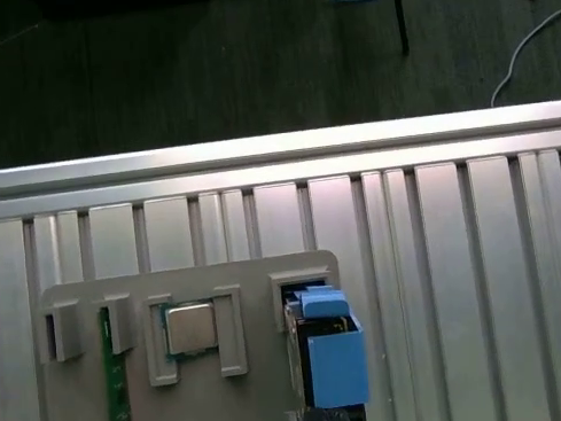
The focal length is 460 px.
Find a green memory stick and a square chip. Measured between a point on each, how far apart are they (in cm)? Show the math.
Green memory stick: at (117, 403), depth ≈ 28.9 cm
Square chip: at (189, 326), depth ≈ 30.2 cm
Gap in the image plane ≈ 6.4 cm
Depth gap = 30.2 - 28.9 = 1.3 cm
Distance = √(gap in the image plane² + depth gap²) = √(6.4² + 1.3²) = 6.5 cm
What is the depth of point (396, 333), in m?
0.323
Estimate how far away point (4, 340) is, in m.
0.312
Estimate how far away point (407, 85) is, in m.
1.157
